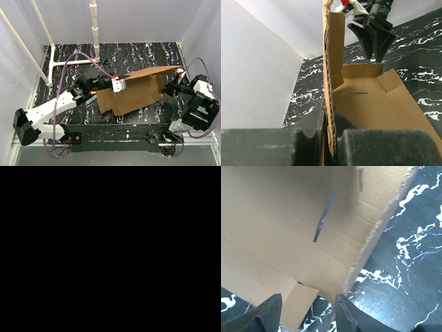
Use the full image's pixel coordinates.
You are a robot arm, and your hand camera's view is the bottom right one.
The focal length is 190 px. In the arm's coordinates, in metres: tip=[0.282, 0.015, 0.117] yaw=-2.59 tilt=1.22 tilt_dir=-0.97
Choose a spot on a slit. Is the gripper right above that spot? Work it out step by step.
Slit: at (324, 217)
Where the gripper would land: (322, 316)
Error right in the picture ≈ 0.012 m
Error up in the picture ≈ 0.100 m
Picture right, in the arm's axes = (cos(yaw), sin(yaw)) = (cos(-2.59), sin(-2.59)) = (-0.852, -0.524)
Picture up, in the arm's axes = (-sin(yaw), cos(yaw)) = (0.524, -0.852)
Move = error right × picture right + error up × picture up = 0.012 × (-0.852, -0.524) + 0.100 × (0.524, -0.852) = (0.042, -0.091) m
Target = tip + move = (0.282, 0.015) + (0.042, -0.091) = (0.324, -0.076) m
Length of the move = √(0.042² + (-0.091)²) = 0.100 m
Lined up (within 0.02 m)? 0.100 ≥ 0.02, so no
